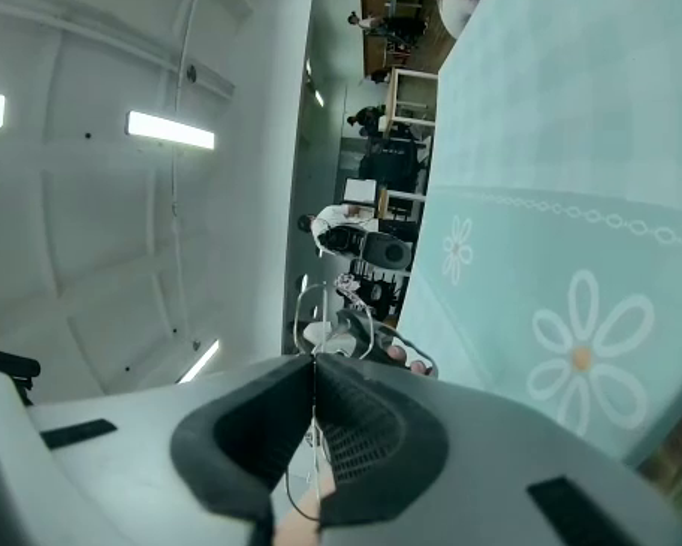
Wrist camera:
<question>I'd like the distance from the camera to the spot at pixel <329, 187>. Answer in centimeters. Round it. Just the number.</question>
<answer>586</answer>
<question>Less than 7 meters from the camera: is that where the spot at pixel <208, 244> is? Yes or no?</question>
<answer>yes</answer>
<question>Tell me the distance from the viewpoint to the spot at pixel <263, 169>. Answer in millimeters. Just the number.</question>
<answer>3625</answer>
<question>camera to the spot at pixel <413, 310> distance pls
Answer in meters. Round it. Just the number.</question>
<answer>0.75</answer>
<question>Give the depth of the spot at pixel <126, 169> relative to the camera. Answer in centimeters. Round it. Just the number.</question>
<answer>192</answer>
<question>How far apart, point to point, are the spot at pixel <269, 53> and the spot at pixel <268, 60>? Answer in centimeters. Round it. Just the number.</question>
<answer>16</answer>
